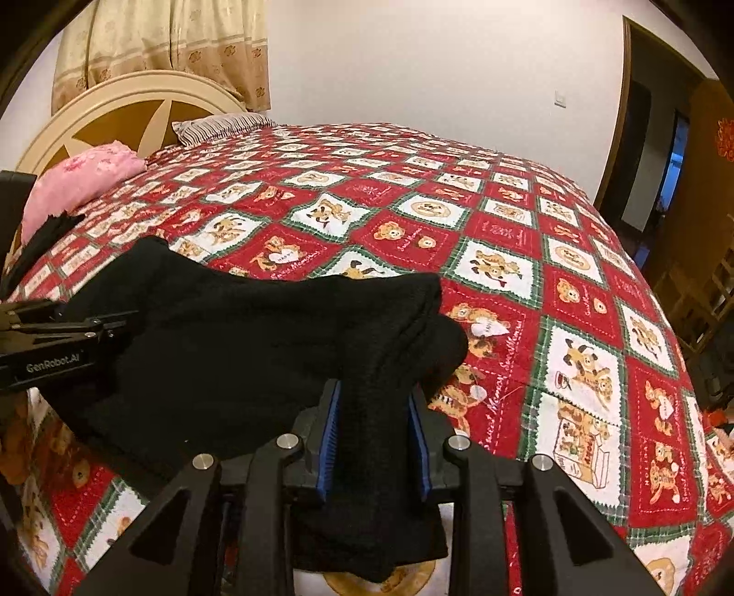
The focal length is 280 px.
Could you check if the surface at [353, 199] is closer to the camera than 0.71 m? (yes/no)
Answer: yes
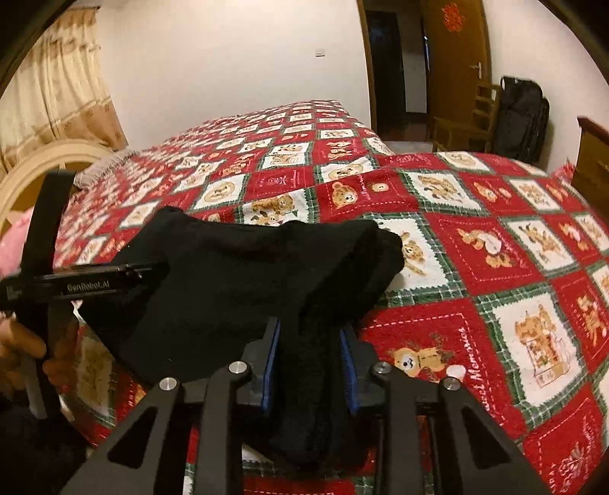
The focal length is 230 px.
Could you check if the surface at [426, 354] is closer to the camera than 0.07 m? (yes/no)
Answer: no
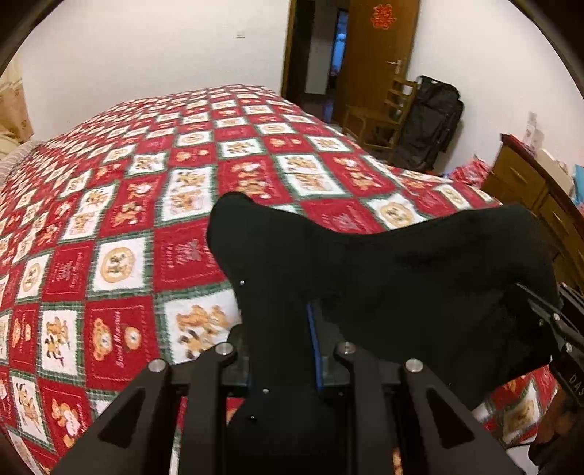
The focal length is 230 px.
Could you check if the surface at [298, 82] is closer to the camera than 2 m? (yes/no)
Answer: no
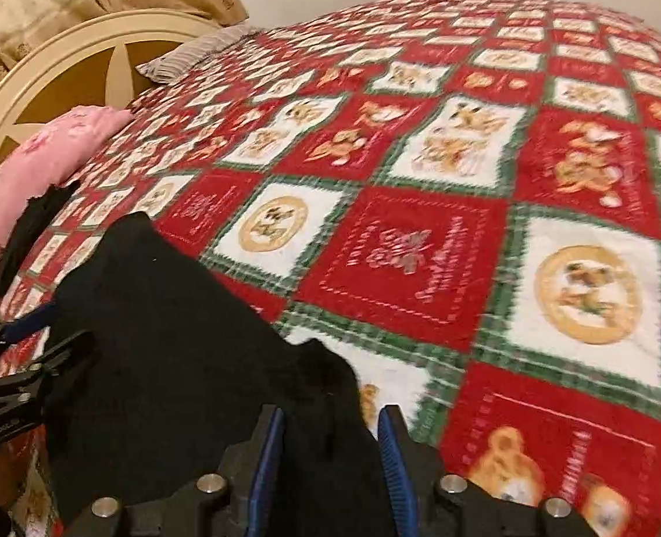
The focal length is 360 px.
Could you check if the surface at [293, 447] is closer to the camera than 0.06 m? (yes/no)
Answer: no
